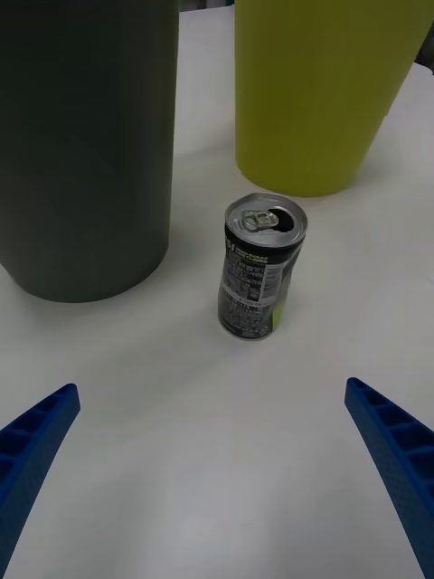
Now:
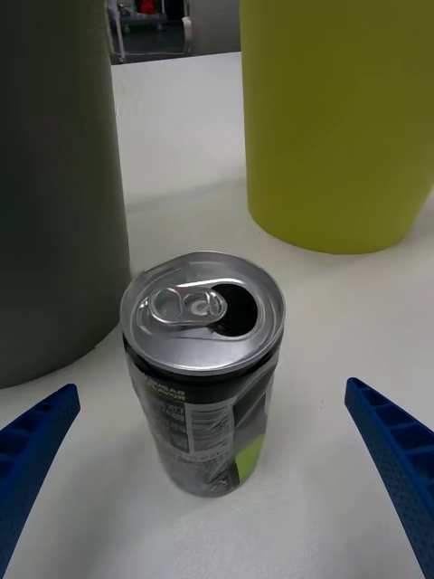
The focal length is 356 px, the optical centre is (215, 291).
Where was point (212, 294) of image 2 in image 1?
[270, 213]
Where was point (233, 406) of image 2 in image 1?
[283, 269]
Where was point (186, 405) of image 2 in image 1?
[266, 266]
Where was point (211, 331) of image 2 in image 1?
[273, 230]
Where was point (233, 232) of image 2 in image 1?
[232, 185]
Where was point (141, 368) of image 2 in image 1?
[243, 246]
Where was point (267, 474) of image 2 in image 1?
[286, 326]
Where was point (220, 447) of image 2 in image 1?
[272, 296]
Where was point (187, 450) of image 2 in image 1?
[257, 299]
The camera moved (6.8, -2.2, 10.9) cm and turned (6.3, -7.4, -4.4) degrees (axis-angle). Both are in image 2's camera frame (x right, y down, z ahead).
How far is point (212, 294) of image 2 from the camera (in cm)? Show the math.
Match in image 1: (270, 213)
Lens distortion: small
Corrected for the turn = (270, 213) rotated by (-6.3, 7.4, 4.4) degrees = (321, 258)
Shift in x = 321 - 212 = 109 px
Pixels from centre = 321 - 215 = 106 px
Depth = (focal length · move right - pixels from centre · move ahead) / shift = (356 · 6.8 - 106 · 10.9) / 109 = (2420.8 - 1155.4) / 109 = 1265.4 / 109 = 11.6 cm
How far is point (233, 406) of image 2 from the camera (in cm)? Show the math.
Match in image 1: (283, 269)
Lens distortion: small
Corrected for the turn = (283, 269) rotated by (-6.3, 7.4, 4.4) degrees = (332, 315)
Shift in x = 332 - 233 = 99 px
Pixels from centre = 332 - 215 = 117 px
Depth = (focal length · move right - pixels from centre · move ahead) / shift = (356 · 6.8 - 117 · 10.9) / 99 = (2420.8 - 1275.3) / 99 = 1145.5 / 99 = 11.6 cm
